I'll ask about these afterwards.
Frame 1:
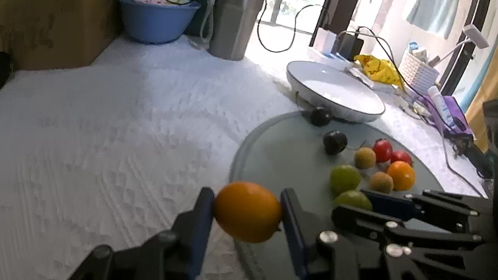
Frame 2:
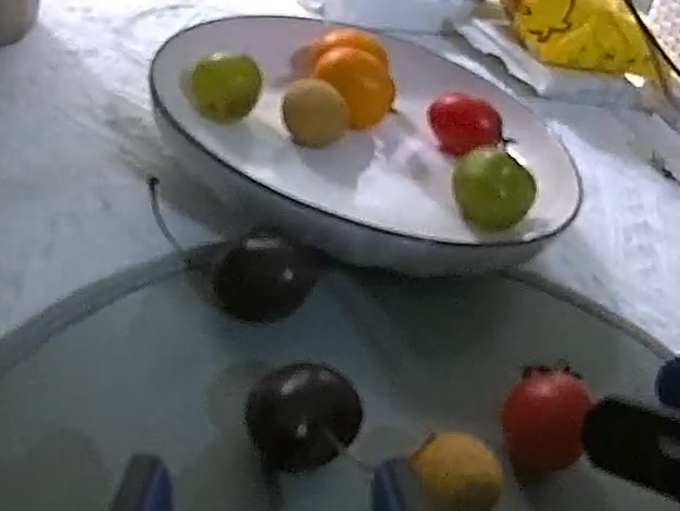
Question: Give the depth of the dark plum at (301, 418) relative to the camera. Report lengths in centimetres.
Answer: 14.9

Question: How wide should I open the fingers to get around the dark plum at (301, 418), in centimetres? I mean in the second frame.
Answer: 2.8

